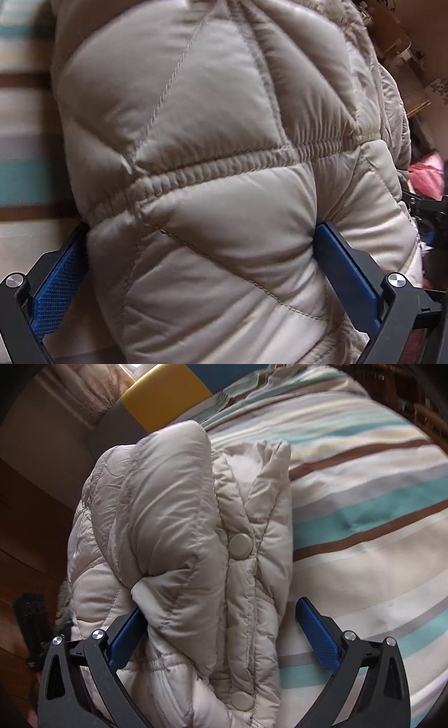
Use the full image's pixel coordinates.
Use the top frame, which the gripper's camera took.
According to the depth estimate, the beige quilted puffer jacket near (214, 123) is 9 centimetres from the camera.
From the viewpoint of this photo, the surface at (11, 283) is 6 centimetres away.
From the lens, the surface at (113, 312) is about 9 centimetres away.
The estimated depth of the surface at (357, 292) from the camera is 8 centimetres.
